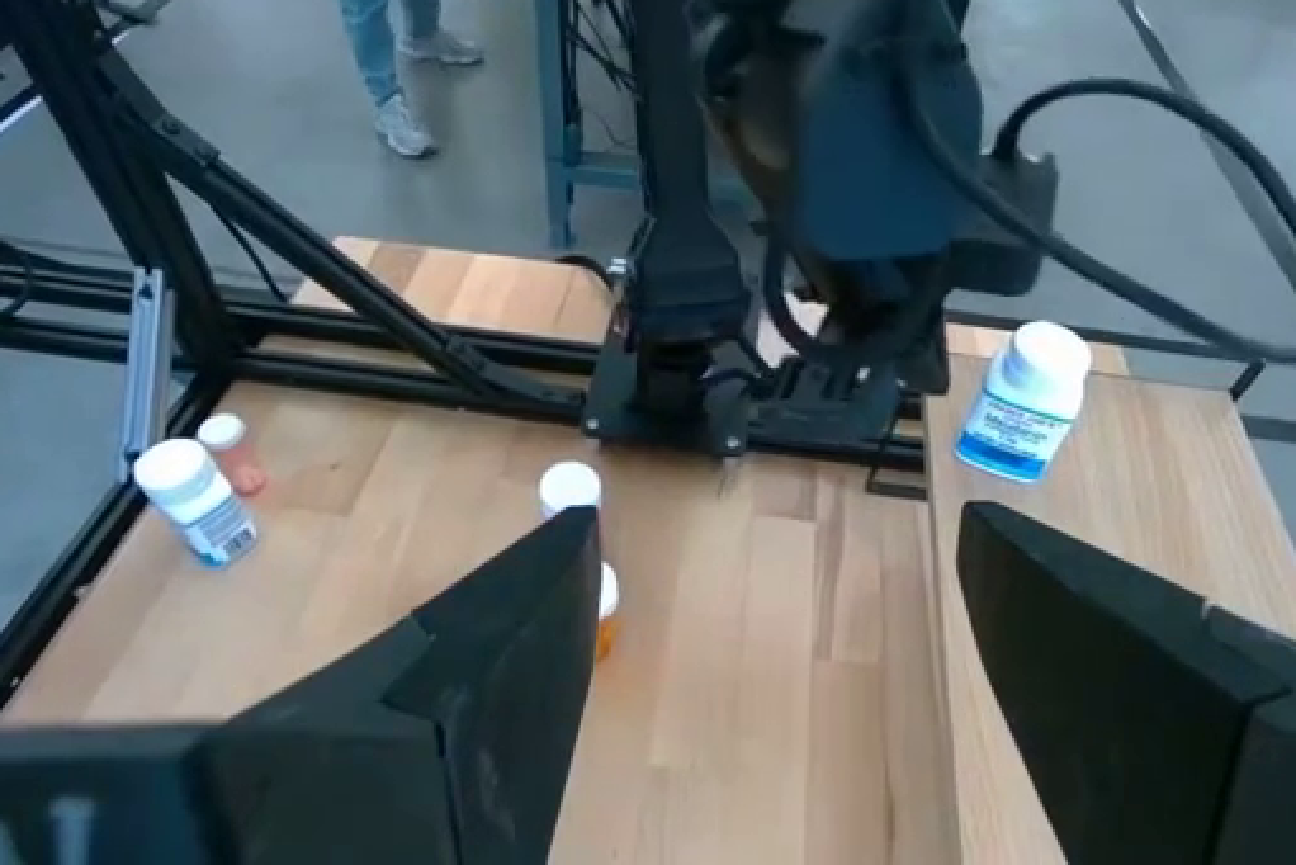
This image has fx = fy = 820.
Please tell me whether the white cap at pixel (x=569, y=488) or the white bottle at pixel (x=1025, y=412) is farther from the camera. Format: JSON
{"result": "white cap"}
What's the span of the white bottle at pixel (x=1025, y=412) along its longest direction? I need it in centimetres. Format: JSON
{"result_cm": 8.7}
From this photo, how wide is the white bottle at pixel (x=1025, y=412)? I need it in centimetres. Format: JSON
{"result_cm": 4.8}
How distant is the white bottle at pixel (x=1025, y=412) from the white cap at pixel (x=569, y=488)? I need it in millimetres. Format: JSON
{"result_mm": 272}
